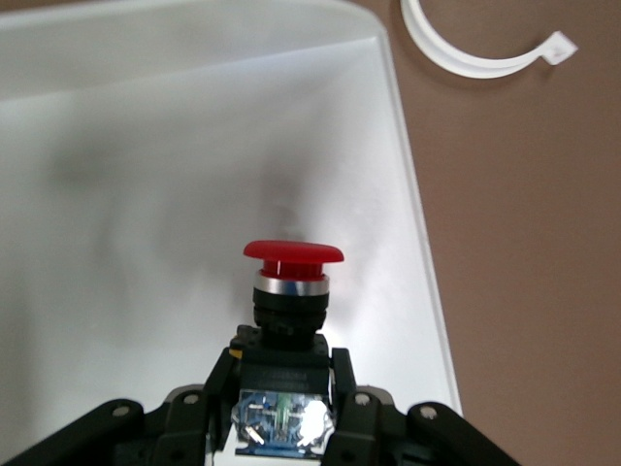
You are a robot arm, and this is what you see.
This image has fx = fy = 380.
<question>What is the depth value of the spot at pixel column 159, row 298, in inches? Digits only.</question>
<answer>8.6</answer>
<question>What depth would a depth sensor at the camera report for the spot at pixel column 294, row 37, in inches? Digits only.</question>
<answer>9.1</answer>
<question>Roughly how much farther back than the red button at column 292, row 290 is the spot at pixel column 543, row 140, in inches? Digits only.</question>
<answer>8.7</answer>
<question>Checking: how far is the spot at pixel column 156, row 356 from my camera right now, in inches? Digits only.</question>
<answer>8.5</answer>
<question>Compute the depth of the spot at pixel column 462, row 143 in camera coordinates. I need it in inches. Digits only.</question>
<answer>13.9</answer>
<question>Taking depth into account, what's the distance between the spot at pixel column 543, row 140 and the red button at column 292, row 290, in inches? Digits only.</question>
<answer>13.3</answer>
<question>The spot at pixel column 489, row 189 is less than 29 in from camera, true?</question>
<answer>yes</answer>
